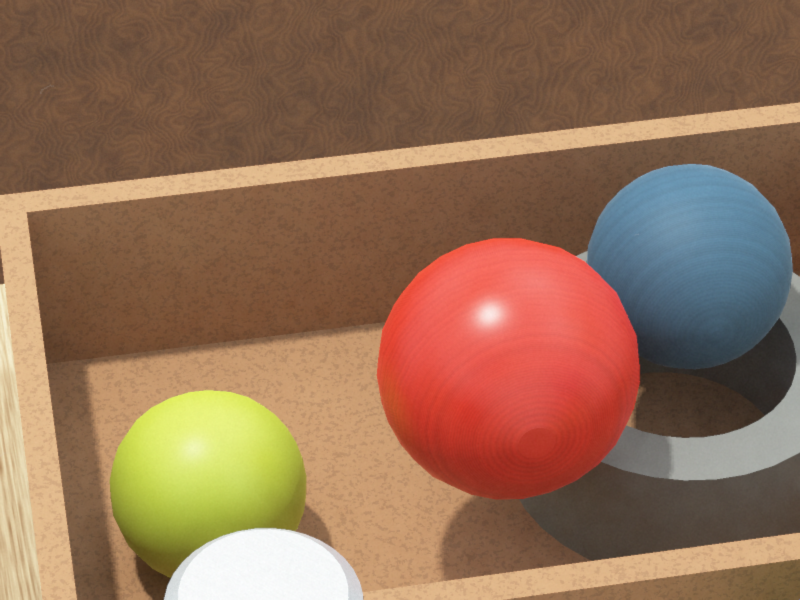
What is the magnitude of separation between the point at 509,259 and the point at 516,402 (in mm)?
45

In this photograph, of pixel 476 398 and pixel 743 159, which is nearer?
pixel 476 398

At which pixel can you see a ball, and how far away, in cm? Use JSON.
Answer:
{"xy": [694, 264], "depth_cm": 90.1}

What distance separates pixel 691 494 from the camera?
0.905 m

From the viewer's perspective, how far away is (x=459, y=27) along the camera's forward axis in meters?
1.453

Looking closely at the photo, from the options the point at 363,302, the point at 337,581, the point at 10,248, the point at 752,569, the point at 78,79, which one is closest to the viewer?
the point at 337,581

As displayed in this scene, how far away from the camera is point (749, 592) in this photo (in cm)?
85.3

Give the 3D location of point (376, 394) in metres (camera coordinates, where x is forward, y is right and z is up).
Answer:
(0.993, -0.008, -0.033)

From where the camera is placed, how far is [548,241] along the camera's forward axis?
100.5 centimetres

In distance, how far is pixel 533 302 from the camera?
850mm

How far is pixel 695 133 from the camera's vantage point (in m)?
0.982

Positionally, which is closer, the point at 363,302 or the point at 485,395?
the point at 485,395

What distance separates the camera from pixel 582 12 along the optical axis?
4.805 feet

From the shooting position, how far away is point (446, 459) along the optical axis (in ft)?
2.828

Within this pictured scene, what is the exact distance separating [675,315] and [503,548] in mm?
100

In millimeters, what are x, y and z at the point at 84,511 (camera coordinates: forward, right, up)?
(954, -105, -70)

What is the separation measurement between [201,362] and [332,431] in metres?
0.057

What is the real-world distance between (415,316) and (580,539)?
11.8 cm
